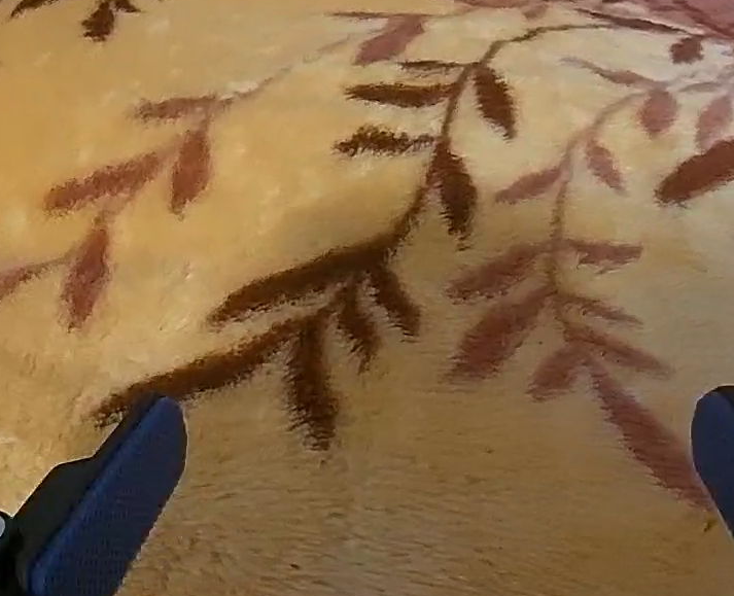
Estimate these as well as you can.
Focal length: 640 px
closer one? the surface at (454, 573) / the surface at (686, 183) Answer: surface at (454, 573)
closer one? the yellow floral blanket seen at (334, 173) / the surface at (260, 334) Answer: surface at (260, 334)
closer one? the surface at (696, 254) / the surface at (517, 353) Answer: surface at (517, 353)
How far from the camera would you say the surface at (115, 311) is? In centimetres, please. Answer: 19.3
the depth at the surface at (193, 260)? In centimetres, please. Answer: 20.9
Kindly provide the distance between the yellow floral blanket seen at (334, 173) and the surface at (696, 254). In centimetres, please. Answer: 14.2
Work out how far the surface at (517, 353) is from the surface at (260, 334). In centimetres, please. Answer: 7.7
